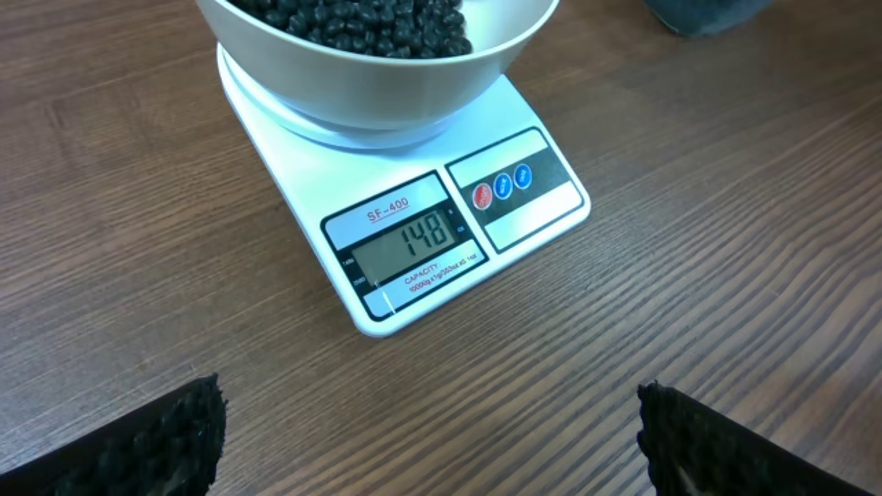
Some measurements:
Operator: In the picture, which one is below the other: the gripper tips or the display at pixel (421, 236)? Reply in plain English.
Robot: In the picture, the gripper tips are below the display at pixel (421, 236).
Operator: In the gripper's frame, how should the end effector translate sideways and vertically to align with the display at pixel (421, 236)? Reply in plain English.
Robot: The gripper should go 1.0cm left and 2.1cm down.
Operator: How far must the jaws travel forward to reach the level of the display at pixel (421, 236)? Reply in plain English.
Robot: Still 13.3cm.
